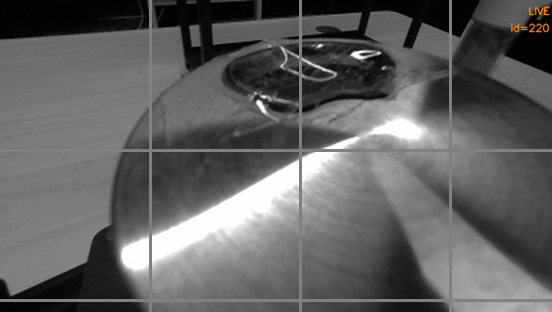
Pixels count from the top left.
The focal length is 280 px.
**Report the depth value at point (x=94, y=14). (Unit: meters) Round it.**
approx. 2.0 m

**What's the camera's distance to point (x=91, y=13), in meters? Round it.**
approx. 1.9 m

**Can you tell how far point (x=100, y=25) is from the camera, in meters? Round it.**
approx. 2.0 m

